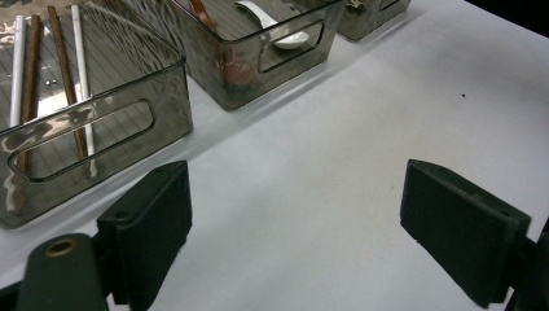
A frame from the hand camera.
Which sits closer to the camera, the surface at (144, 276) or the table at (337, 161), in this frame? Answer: the surface at (144, 276)
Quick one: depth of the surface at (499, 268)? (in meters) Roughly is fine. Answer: 0.06 m
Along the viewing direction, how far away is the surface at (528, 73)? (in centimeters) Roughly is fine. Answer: 37 cm
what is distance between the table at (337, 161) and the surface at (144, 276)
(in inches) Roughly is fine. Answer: 8 in
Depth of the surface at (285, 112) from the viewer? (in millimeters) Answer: 281 mm
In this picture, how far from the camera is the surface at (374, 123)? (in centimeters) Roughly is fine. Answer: 29 cm
